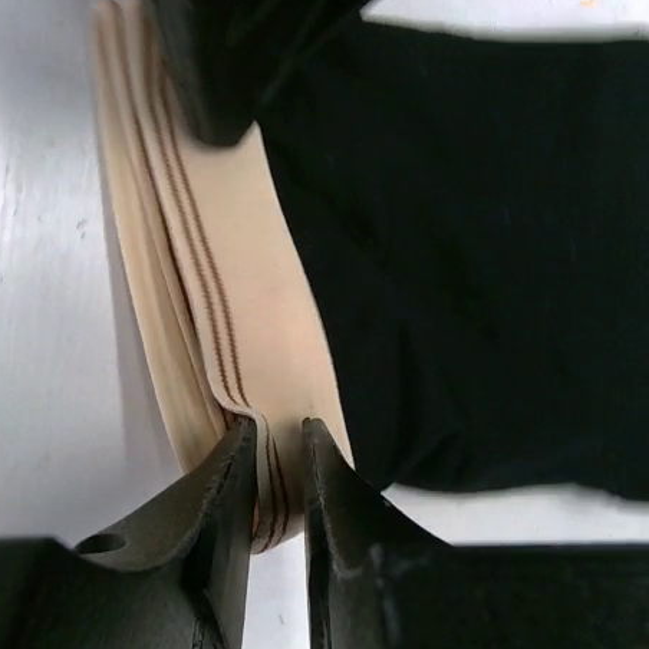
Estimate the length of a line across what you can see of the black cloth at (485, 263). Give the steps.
Real span ≈ 16.6 cm
Endpoints: (468, 38), (503, 487)
Span in pixels = sqrt((503 - 468)^2 + (487 - 38)^2) = 450 px
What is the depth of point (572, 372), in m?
0.221
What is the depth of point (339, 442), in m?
0.154
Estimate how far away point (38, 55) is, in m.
0.138
